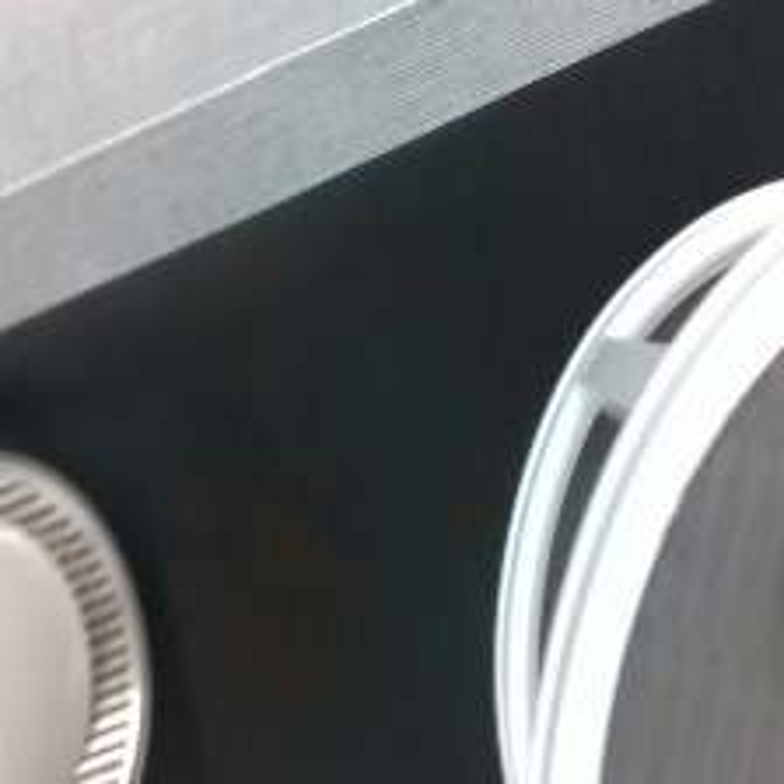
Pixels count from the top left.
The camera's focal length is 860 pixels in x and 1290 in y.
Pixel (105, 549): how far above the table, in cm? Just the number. 2.2
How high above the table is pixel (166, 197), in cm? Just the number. 0.0
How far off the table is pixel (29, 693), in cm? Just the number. 7.2
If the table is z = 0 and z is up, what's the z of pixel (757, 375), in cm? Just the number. 17.2
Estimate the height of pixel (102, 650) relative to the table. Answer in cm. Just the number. 2.3
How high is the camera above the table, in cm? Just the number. 42.5
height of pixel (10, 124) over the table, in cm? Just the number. 0.0
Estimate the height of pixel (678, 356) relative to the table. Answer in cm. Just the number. 16.8
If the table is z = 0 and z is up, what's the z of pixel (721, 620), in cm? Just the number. 17.0
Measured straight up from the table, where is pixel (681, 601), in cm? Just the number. 17.0
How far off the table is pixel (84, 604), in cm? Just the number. 2.5
